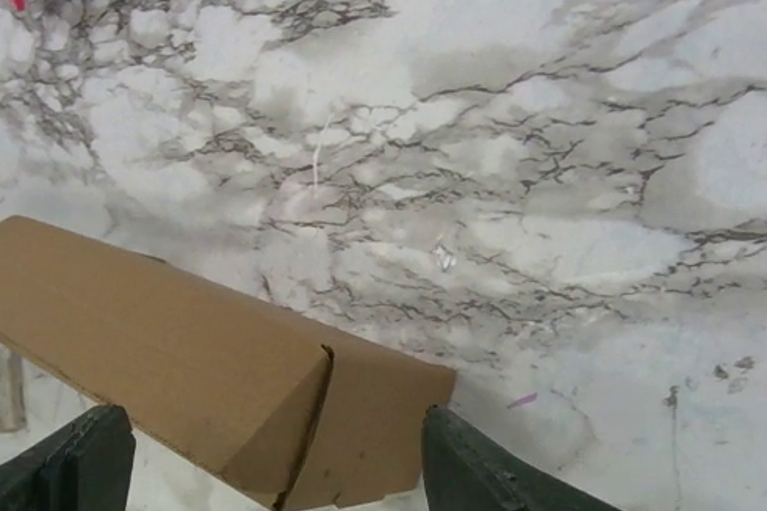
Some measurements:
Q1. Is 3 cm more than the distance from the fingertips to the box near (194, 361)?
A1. No.

